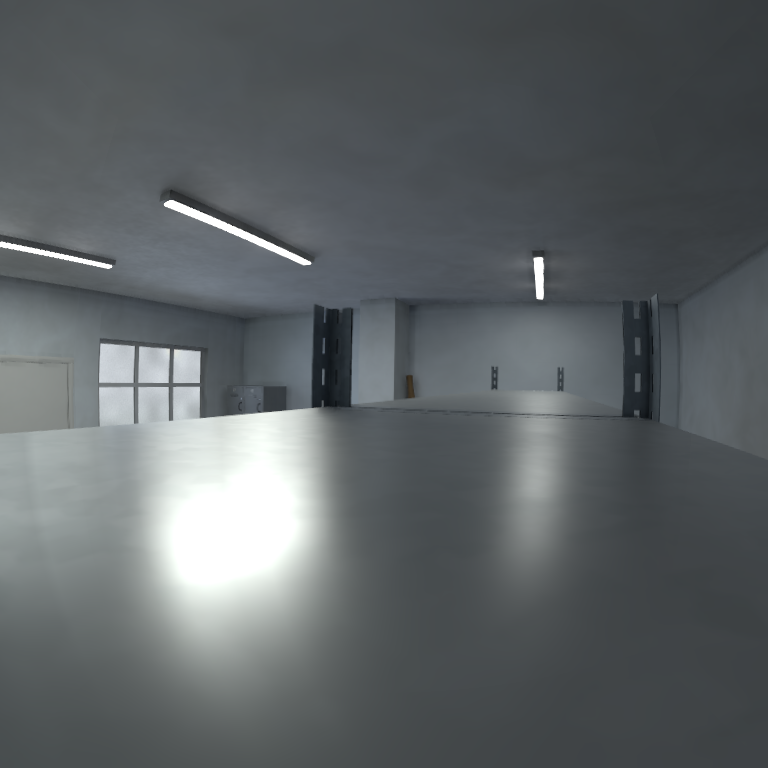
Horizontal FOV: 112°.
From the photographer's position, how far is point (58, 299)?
260.2 cm

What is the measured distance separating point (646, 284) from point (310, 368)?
11.974 feet

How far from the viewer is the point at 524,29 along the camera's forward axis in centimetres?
60.1

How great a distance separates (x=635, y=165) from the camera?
3.568ft

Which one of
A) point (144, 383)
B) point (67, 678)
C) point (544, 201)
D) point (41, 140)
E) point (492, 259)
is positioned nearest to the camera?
point (67, 678)

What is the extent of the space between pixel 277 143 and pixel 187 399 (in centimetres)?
380.7

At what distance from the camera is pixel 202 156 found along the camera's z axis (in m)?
1.174

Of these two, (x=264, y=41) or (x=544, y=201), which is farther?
(x=544, y=201)

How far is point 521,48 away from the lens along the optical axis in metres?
0.668

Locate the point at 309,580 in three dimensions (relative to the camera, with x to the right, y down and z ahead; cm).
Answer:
(-1.6, 4.1, 7.5)

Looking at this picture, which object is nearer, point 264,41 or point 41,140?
point 264,41

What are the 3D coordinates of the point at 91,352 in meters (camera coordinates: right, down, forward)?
(-2.750, -0.296, 2.979)

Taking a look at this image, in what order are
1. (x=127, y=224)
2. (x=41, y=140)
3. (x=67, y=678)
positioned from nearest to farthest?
(x=67, y=678), (x=41, y=140), (x=127, y=224)

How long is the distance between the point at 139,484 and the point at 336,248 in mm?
2371

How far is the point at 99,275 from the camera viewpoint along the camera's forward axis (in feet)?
8.261

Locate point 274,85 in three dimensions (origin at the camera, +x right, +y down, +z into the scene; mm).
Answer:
(-304, -829, 843)

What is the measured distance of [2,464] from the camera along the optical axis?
12.0cm

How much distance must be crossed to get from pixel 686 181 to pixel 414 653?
179.1 centimetres

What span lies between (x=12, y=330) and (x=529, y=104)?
3.753 m

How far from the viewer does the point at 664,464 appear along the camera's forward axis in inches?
6.84

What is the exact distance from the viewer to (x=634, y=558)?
7.6cm

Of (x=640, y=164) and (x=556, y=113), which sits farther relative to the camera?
(x=640, y=164)

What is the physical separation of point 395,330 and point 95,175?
2944mm
